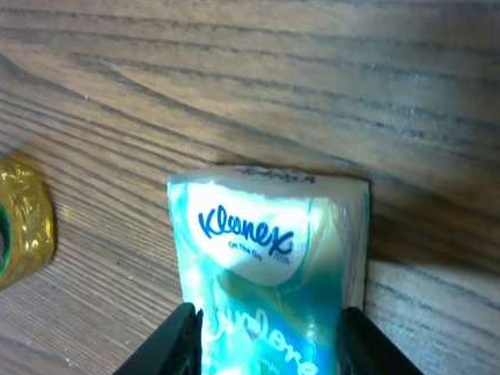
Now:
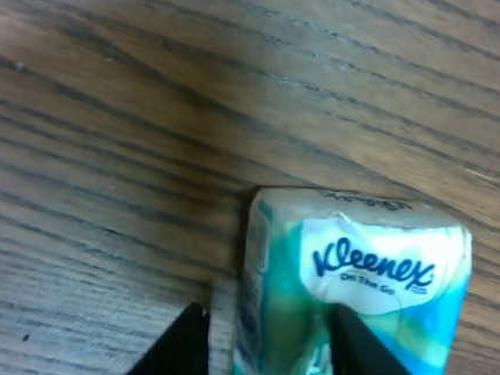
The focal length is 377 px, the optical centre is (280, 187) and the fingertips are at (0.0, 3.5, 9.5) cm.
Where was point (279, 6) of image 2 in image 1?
[205, 18]
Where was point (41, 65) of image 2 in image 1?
[93, 95]
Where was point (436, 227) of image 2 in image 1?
[303, 197]
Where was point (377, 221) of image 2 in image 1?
[247, 188]
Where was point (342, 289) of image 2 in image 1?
[229, 256]
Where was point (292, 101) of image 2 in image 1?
[228, 93]
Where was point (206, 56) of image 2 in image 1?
[168, 69]
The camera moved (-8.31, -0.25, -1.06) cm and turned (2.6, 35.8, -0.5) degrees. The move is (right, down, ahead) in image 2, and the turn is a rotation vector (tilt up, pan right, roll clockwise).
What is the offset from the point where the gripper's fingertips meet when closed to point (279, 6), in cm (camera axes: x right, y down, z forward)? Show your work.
Same point in image 1: (205, 18)
Lens distortion: small
Without the rotation = (205, 18) rotated by (-2.6, -35.8, 0.5) degrees = (-115, -31)
Parallax in x = -115 - 279 = -394 px
Pixels from centre = -115 - 280 = -395 px
Depth = (focal length × move right - pixels from centre × move ahead) / parallax = (377 × (-8.31) - (-395) × (-1.06)) / (-394) = (-3132.87 - 418.7) / (-394) = -3551.57 / (-394) = 9.0 cm
Right of the camera = (x - centre x) × depth / focal length = (279 - 280) × 9.0 / 377 = 0.0 cm
Down from the camera = (y - centre y) × depth / focal length = (6 - 187) × 9.0 / 377 = -4.3 cm
From the fingertips = (right, down, depth) - fingertips = (0.0, -4.3, 9.0) - (0.0, 3.5, 9.5) = (0.0, -7.8, -0.5) cm
Between the fingers? no
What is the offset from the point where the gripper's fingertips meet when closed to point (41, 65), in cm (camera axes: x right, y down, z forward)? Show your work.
Same point in image 1: (93, 95)
Lens distortion: small
Without the rotation = (93, 95) rotated by (-2.6, -35.8, 0.5) degrees = (-422, 35)
Parallax in x = -422 - 41 = -463 px
Pixels from centre = -422 - 280 = -702 px
Depth = (focal length × move right - pixels from centre × move ahead) / parallax = (377 × (-8.31) - (-702) × (-1.06)) / (-463) = (-3132.87 - 744.12) / (-463) = -3876.99 / (-463) = 8.4 cm
Right of the camera = (x - centre x) × depth / focal length = (41 - 280) × 8.4 / 377 = -5.3 cm
Down from the camera = (y - centre y) × depth / focal length = (65 - 187) × 8.4 / 377 = -2.7 cm
From the fingertips = (right, down, depth) - fingertips = (-5.3, -2.7, 8.4) - (0.0, 3.5, 9.5) = (-5.3, -6.2, -1.1) cm
Between the fingers? no
